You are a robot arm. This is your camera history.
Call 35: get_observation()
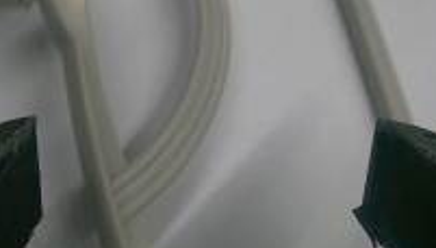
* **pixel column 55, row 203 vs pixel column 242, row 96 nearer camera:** pixel column 55, row 203
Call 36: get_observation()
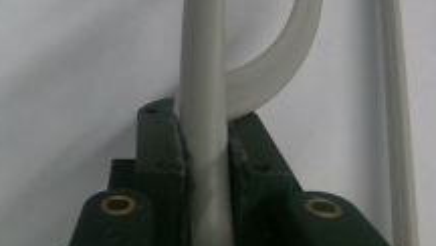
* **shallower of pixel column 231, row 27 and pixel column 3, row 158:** pixel column 3, row 158
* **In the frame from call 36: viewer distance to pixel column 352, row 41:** 188 mm
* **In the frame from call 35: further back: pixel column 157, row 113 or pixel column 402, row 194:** pixel column 157, row 113
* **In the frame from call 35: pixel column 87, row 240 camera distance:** 113 mm
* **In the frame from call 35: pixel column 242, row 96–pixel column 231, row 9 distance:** 32 mm
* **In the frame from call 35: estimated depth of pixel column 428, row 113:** 156 mm
